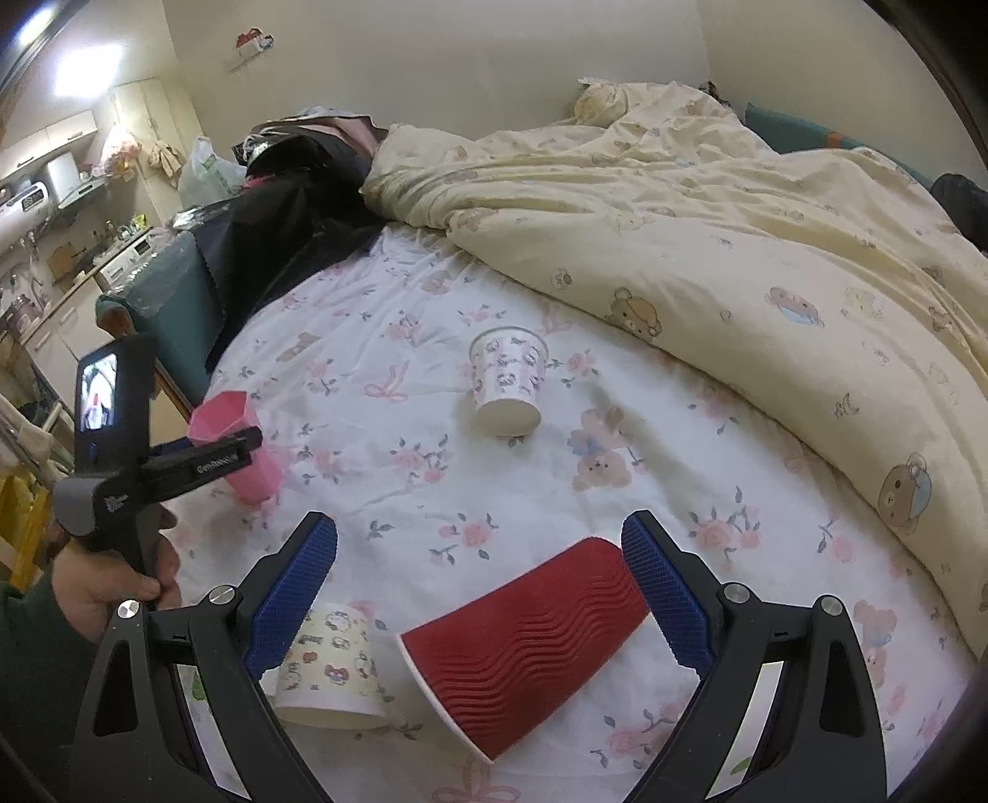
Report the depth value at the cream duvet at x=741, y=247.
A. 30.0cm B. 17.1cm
A
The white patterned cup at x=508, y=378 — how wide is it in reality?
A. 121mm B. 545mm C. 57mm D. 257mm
C
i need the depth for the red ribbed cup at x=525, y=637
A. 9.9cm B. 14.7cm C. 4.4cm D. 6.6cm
B
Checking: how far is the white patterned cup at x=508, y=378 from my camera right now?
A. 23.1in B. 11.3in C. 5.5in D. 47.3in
B
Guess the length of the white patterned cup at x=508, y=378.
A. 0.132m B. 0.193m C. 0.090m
C
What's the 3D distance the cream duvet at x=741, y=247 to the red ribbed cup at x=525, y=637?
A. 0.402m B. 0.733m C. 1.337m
A
